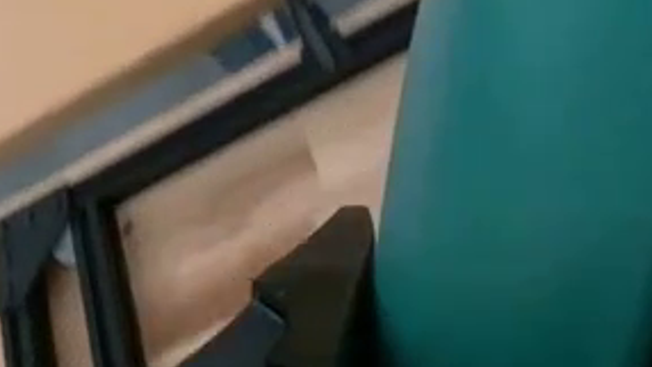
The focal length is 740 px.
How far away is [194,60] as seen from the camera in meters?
0.496

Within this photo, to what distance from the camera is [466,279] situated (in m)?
0.069

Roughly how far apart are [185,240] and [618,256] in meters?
0.380

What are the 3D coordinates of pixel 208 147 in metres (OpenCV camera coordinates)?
(-0.069, -0.022, 0.430)

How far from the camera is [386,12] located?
414 millimetres

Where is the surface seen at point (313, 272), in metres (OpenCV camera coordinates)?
(-0.001, 0.010, 0.083)

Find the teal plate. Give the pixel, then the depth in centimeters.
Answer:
[605,39], 5.9 centimeters

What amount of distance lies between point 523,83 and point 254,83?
0.372m

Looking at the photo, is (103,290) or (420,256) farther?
(103,290)

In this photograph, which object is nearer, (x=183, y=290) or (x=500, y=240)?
(x=500, y=240)

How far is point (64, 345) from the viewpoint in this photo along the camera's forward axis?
1.403 feet

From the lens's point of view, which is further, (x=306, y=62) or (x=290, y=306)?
(x=306, y=62)

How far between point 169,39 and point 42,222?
0.471ft

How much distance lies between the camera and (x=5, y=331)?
1.394 feet

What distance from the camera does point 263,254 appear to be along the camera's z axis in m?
0.405

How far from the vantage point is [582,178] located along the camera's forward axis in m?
0.061

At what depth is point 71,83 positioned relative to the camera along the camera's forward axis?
506mm

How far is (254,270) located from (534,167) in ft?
1.142
